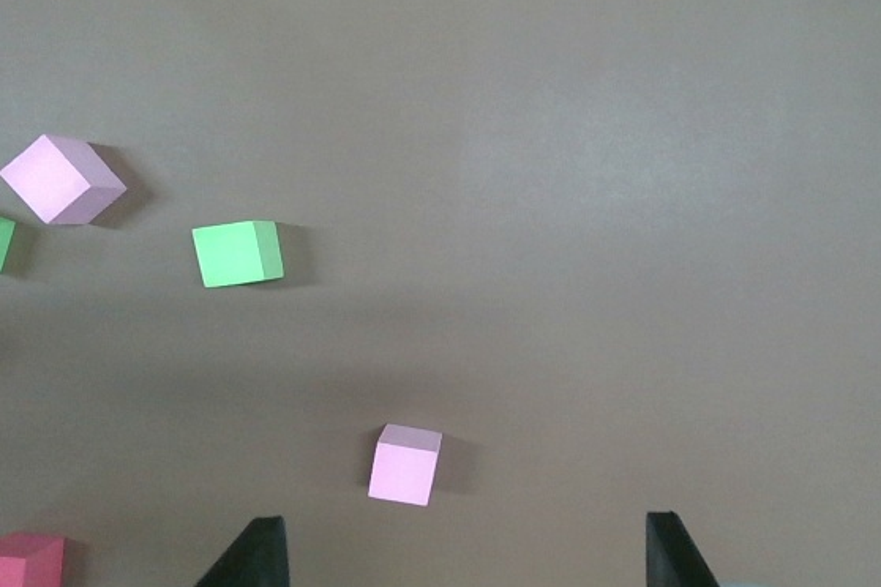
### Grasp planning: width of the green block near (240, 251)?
approximately 7.6 cm

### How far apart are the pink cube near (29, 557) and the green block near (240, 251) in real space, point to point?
approximately 40.8 cm

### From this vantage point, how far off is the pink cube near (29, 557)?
approximately 64.1 cm

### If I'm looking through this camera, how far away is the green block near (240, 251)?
approximately 58.8 cm

